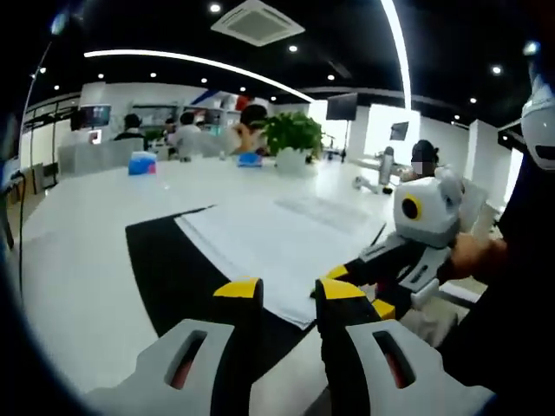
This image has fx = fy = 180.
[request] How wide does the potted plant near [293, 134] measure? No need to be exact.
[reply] 25 cm
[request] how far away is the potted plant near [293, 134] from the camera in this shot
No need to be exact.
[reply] 78 cm
